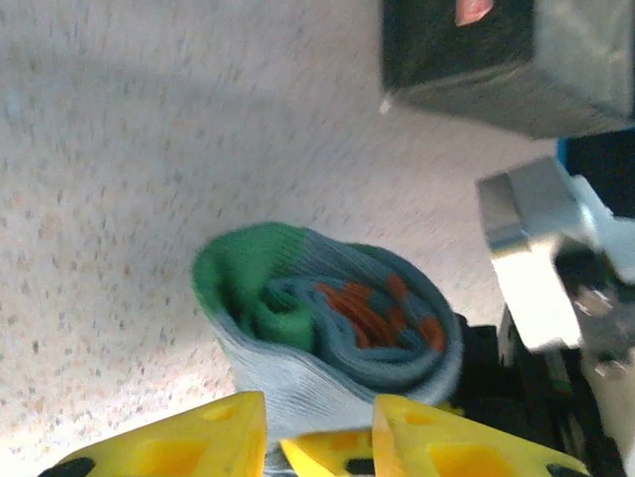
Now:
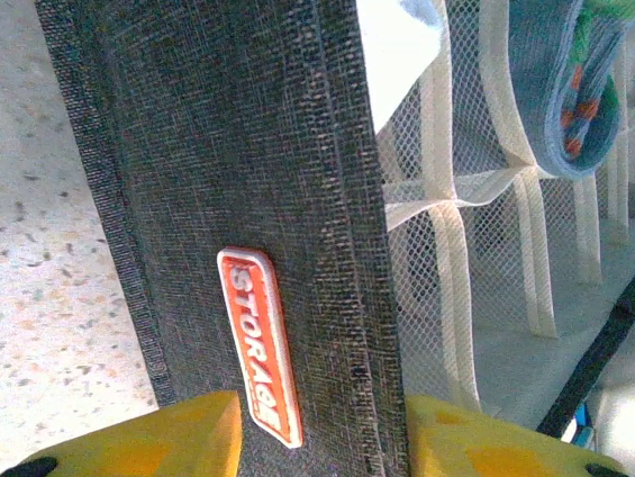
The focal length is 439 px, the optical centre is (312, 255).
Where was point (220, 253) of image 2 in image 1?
out of view
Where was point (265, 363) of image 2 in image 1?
out of view
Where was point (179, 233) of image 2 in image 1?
out of view
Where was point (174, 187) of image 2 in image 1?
out of view
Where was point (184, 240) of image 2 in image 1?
out of view
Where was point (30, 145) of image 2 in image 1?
out of view
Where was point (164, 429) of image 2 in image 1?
on the gripper
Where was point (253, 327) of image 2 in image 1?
out of view
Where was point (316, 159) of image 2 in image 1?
out of view
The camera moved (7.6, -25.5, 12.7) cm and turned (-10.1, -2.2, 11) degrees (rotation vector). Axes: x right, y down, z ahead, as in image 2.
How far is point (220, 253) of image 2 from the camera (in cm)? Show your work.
Match in image 1: out of view, so can't triangulate
Depth ~ 9.7 cm
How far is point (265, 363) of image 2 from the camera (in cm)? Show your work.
Match in image 1: out of view, so can't triangulate
Depth ~ 9.8 cm
